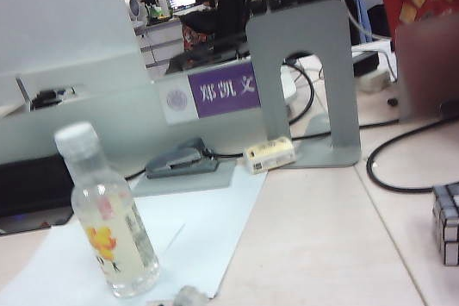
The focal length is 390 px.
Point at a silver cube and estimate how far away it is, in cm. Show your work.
Position in the image: (457, 221)
Edges: (454, 183), (454, 265)
Size in the image = 265 - 183 = 82 px
Physical size ~ 8.3 cm
Depth = focal length * physical size / size in the image = 390 * 8.3 / 82 = 39.5 cm
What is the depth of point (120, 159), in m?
0.76
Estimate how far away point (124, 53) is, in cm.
80.4
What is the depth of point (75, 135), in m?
0.40
